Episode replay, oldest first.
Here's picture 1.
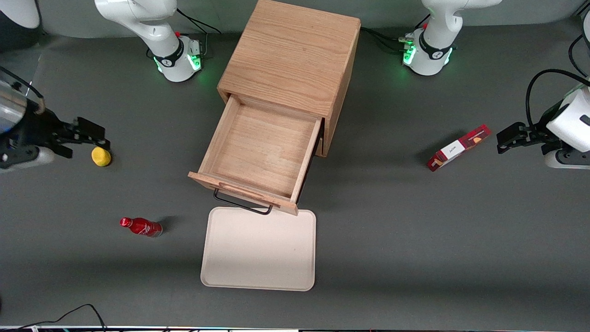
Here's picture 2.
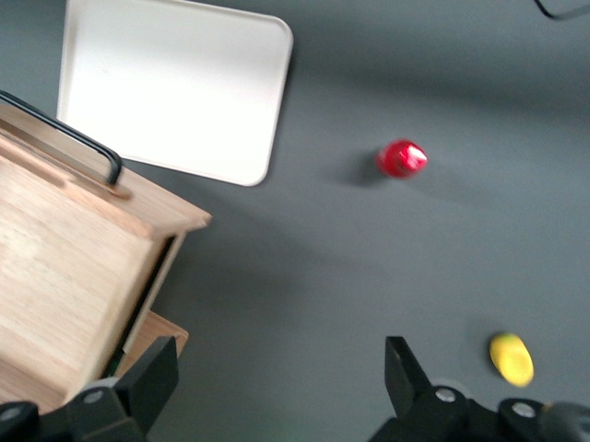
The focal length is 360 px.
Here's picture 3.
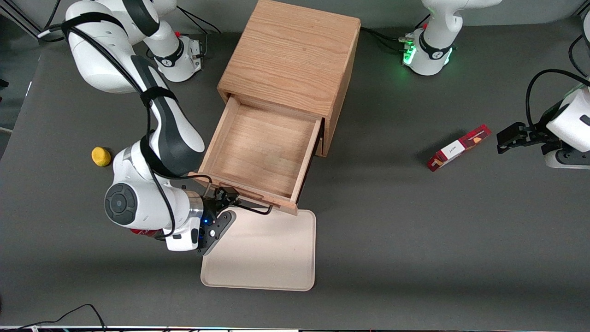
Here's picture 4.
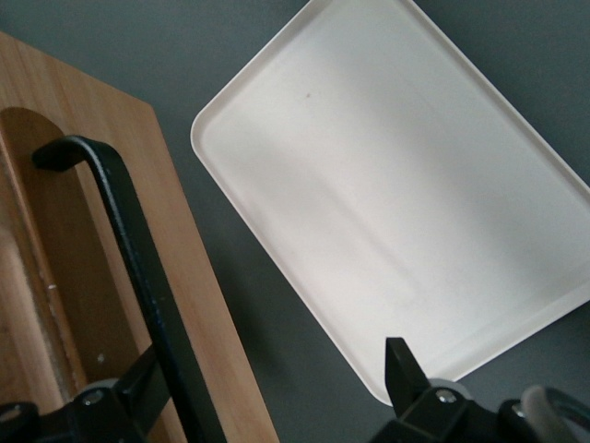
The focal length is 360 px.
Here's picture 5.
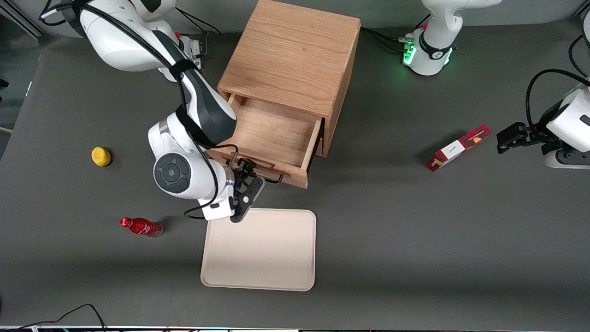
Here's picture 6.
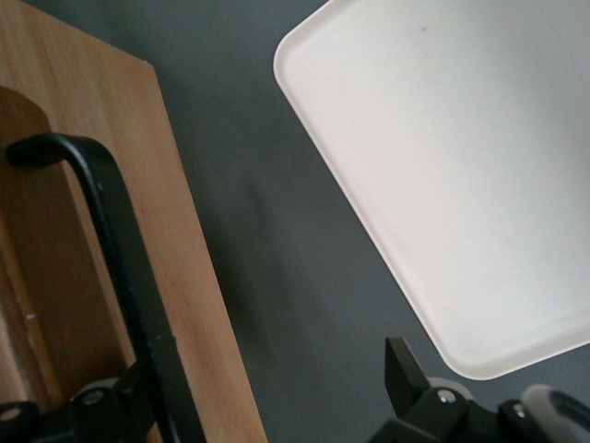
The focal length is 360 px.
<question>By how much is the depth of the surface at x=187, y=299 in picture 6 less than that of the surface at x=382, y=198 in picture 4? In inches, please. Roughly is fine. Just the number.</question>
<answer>7</answer>
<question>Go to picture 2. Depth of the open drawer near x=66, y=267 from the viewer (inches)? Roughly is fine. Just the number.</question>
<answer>17</answer>
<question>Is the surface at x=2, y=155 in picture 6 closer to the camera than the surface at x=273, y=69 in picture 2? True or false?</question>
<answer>true</answer>
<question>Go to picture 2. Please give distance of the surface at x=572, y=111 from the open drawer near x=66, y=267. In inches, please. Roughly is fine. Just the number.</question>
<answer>29</answer>
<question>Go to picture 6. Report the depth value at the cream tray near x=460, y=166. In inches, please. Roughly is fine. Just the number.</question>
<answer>13</answer>
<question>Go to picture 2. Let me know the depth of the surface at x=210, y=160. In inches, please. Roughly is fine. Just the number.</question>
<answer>24</answer>
